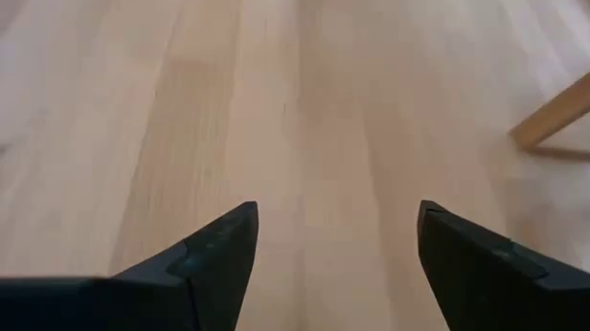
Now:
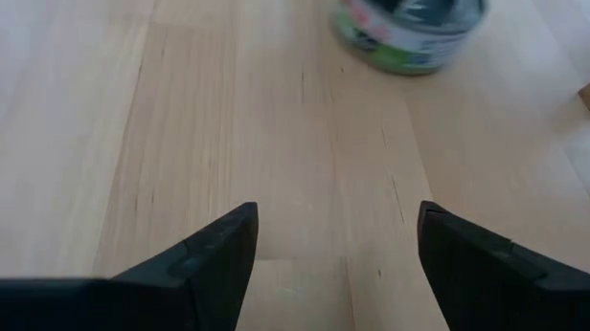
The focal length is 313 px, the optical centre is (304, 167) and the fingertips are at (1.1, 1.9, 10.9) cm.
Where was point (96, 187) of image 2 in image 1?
[118, 189]
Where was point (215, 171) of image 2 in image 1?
[210, 178]
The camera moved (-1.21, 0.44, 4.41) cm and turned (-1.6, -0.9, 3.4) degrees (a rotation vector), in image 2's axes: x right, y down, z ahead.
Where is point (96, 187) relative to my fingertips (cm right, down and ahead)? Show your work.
Match in image 1: (118, 189)
Lens distortion: small
Corrected for the turn = (118, 189) rotated by (1.6, 0.9, -3.4) degrees = (126, 191)
Parallax in x = 126 - 96 = 30 px
Pixels from centre = 126 - 304 = -178 px
Depth = (focal length × move right - pixels from centre × move ahead) / parallax = (313 × (-1.21) - (-178) × 4.41) / 30 = (-378.73 - (-784.98)) / 30 = 406.25 / 30 = 13.5 cm
Right of the camera = (x - centre x) × depth / focal length = (96 - 304) × 13.5 / 313 = -9.0 cm
Down from the camera = (y - centre y) × depth / focal length = (187 - 167) × 13.5 / 313 = 0.9 cm
Offset = (right, down, depth) - fingertips = (-9.0, 0.9, 13.5) - (1.1, 1.9, 10.9) = (-10.1, -1.0, 2.6) cm
Is that point where the fingertips would close? no
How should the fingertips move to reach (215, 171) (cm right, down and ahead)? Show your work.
Match in image 1: (210, 178)
Lens distortion: small
Corrected for the turn = (210, 178) rotated by (1.6, 0.9, -3.4) degrees = (216, 175)
Parallax in y = 175 - 171 = 4 px, too small to triangulate
Depth ≈ 14.1 cm
Right of the camera = (x - centre x) × depth / focal length = (215 - 304) × 14.1 / 313 = -4.0 cm
Down from the camera = (y - centre y) × depth / focal length = (171 - 167) × 14.1 / 313 = 0.2 cm
Offset = (right, down, depth) - fingertips = (-4.0, 0.2, 14.1) - (1.1, 1.9, 10.9) = (-5.1, -1.7, 3.2) cm
Is that point where the fingertips would close? no
